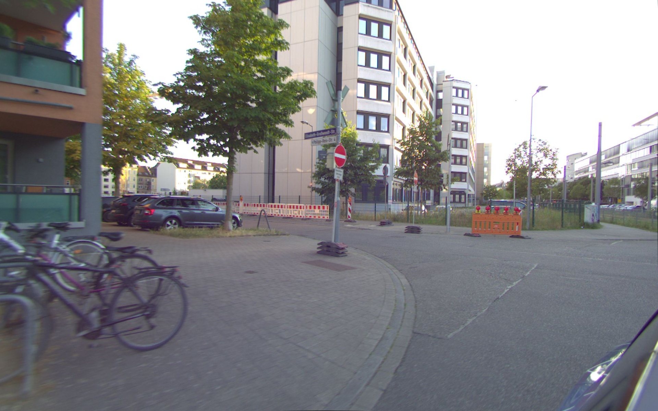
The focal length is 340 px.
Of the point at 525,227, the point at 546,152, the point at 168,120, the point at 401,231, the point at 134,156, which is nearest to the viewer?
the point at 168,120

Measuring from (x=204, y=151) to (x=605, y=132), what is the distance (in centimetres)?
2787

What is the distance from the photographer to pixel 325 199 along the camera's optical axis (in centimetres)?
2953

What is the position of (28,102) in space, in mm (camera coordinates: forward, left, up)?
(6848, 5958, 1911)

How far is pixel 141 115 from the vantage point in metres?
12.7

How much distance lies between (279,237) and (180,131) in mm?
4968

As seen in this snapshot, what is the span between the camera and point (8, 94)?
6.68 meters

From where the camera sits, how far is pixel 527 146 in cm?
2152

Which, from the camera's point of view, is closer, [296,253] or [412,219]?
[296,253]

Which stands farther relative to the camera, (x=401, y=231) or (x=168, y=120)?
(x=401, y=231)

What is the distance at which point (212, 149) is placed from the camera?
1342 centimetres

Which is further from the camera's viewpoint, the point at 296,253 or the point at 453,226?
the point at 453,226

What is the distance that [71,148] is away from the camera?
18.8 meters

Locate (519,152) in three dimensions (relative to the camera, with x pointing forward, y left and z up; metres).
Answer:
(21.85, -12.51, 3.01)

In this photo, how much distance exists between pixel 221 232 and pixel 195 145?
12.4ft

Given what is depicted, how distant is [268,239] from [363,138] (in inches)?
976

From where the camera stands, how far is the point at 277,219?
24196mm

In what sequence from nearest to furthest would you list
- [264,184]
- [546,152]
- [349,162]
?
[546,152], [349,162], [264,184]

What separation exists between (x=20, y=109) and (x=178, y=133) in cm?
620

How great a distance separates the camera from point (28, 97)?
22.4 feet

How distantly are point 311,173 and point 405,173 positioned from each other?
749 cm

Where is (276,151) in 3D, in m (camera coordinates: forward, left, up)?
(35.23, 5.02, 4.95)

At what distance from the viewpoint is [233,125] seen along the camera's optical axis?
13.3m
